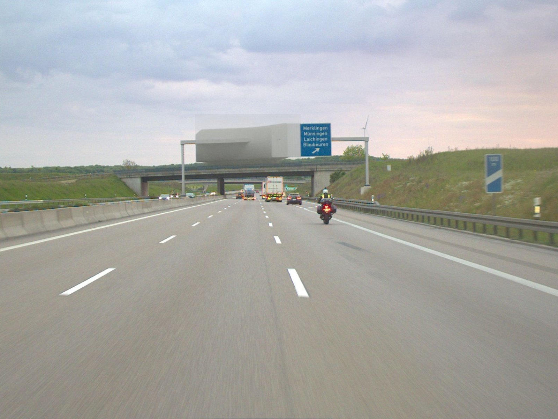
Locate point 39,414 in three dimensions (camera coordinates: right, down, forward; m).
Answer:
(-1.63, 1.39, 8.11)

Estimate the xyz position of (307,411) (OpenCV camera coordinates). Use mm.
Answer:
(195, 1381, 8229)

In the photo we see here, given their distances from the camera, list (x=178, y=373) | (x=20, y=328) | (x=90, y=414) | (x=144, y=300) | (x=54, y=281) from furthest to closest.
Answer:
1. (x=54, y=281)
2. (x=144, y=300)
3. (x=20, y=328)
4. (x=178, y=373)
5. (x=90, y=414)

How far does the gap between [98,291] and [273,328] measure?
17.1ft

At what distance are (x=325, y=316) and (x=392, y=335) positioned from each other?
196cm

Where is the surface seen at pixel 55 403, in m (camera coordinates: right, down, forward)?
(-1.58, 1.36, 8.45)

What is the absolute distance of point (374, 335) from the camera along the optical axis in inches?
499

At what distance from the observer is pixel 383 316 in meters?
14.5

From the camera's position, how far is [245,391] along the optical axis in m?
9.08

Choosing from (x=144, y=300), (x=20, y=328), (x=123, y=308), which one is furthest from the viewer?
(x=144, y=300)

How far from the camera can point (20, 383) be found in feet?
30.8

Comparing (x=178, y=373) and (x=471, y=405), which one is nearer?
(x=471, y=405)

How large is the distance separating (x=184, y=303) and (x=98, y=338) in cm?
393

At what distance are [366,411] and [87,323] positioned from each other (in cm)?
598

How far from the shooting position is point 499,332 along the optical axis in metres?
13.1

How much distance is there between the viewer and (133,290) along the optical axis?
17960mm

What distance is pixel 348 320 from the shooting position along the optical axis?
46.5 feet

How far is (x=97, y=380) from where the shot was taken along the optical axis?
9503 mm

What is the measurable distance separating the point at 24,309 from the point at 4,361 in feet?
15.3

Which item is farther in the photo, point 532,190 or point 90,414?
point 532,190

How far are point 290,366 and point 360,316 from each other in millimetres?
4320

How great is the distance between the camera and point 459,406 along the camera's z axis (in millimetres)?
8590

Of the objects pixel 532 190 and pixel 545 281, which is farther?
pixel 532 190
